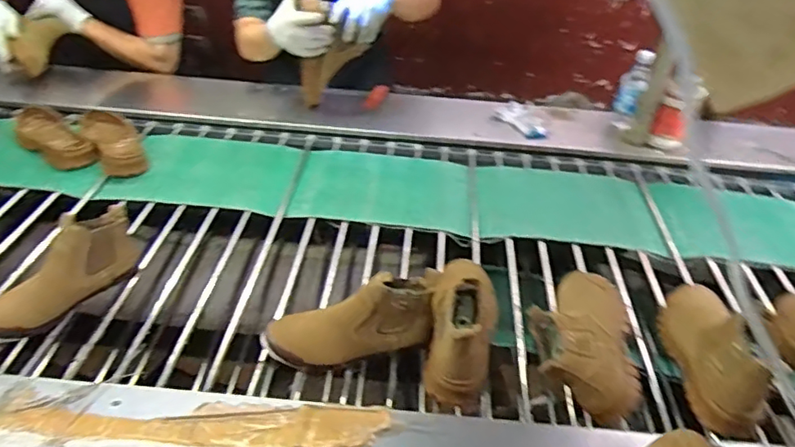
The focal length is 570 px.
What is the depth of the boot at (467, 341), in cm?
92.9
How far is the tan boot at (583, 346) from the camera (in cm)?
95.1
